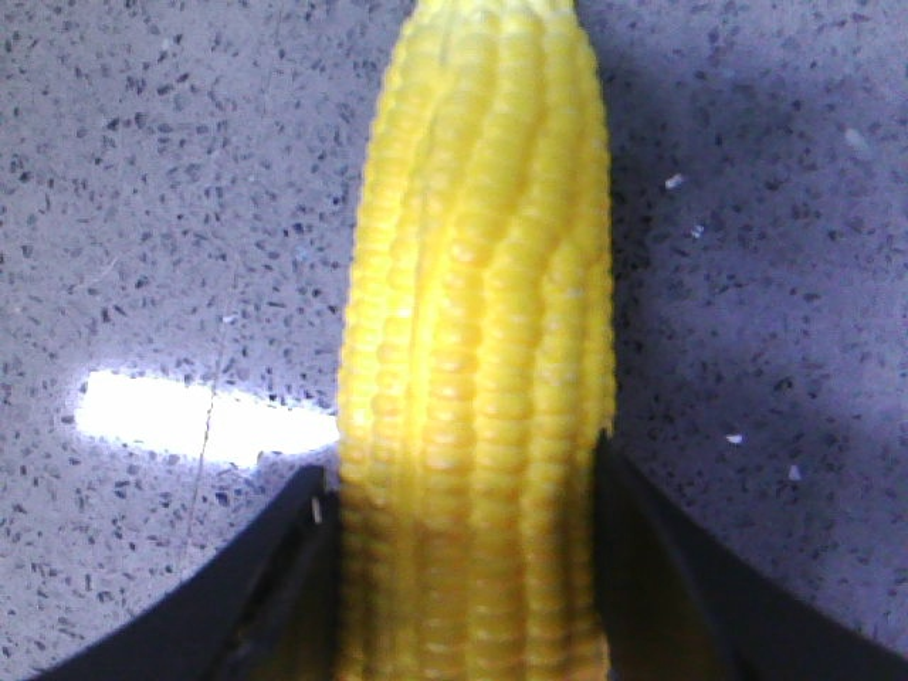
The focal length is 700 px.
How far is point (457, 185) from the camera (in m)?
0.102
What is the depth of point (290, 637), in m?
0.068
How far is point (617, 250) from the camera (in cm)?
15.0
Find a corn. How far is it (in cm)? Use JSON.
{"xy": [477, 382], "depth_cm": 9.9}
